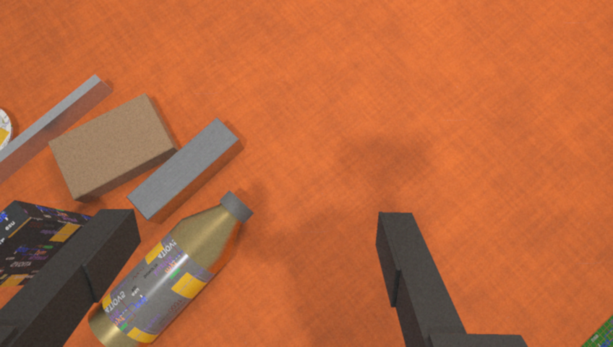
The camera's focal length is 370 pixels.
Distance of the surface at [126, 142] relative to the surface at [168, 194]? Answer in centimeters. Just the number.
7.0
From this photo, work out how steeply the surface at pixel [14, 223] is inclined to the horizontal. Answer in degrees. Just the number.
1
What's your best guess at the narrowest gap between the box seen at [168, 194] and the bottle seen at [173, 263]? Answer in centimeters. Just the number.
1.9
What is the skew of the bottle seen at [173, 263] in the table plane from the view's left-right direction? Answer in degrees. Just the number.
48
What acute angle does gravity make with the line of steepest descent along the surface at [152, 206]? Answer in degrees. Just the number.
90
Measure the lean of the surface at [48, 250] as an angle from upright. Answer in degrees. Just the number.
0
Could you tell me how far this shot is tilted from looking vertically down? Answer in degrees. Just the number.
13
